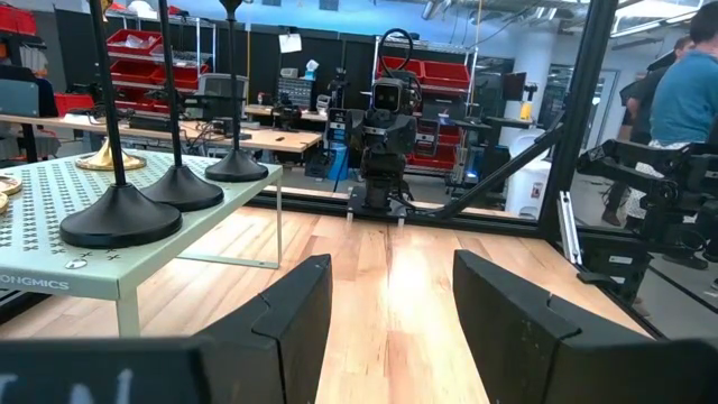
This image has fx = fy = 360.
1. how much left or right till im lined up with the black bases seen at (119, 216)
Left 15.8 centimeters
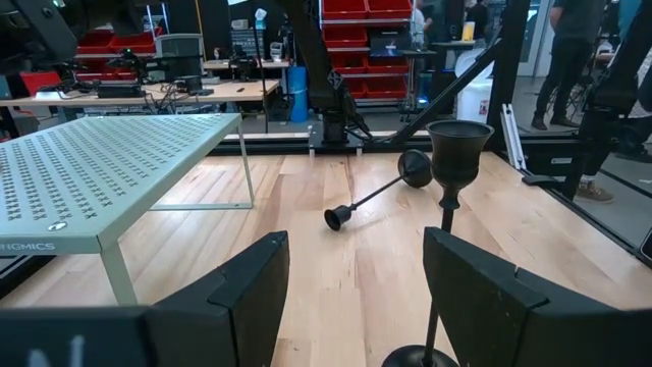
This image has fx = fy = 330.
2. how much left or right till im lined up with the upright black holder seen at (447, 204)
Right 5.3 centimeters
